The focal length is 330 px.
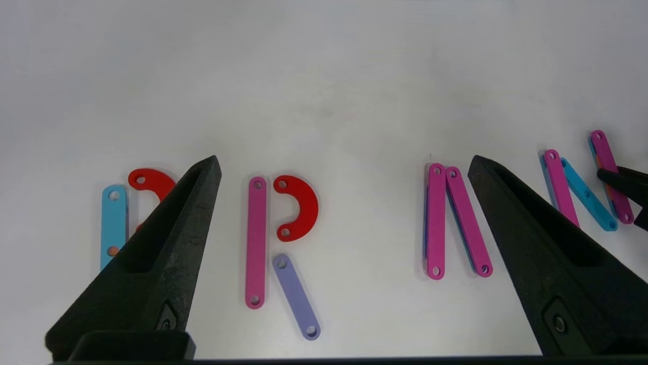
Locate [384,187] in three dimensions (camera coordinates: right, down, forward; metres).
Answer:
(0.069, 0.005, 0.377)

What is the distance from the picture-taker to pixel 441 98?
1.385 ft

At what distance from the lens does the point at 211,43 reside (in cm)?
37.3

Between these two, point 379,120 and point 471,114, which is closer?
point 379,120

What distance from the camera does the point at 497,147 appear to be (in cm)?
42.2

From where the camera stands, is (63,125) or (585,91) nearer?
(63,125)

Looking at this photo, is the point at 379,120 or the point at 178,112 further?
the point at 379,120

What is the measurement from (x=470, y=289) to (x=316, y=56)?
0.324 meters

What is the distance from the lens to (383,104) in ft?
1.319

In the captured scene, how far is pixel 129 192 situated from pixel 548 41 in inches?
23.30

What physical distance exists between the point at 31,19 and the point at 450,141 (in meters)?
0.480

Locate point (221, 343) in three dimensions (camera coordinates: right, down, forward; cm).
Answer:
(-9.6, 14.9, 30.6)

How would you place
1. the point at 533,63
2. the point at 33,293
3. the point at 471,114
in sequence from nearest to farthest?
the point at 33,293, the point at 471,114, the point at 533,63

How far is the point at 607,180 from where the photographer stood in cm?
43.0

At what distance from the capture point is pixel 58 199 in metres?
0.304

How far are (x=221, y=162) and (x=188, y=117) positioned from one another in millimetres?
60

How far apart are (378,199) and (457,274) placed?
12.3cm

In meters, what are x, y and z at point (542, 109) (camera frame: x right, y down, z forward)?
(0.302, -0.100, 0.454)

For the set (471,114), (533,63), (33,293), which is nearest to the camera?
(33,293)

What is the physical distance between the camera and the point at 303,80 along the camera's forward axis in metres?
0.386

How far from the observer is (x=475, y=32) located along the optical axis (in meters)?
0.462

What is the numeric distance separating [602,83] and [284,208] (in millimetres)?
508

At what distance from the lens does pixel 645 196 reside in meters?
0.399
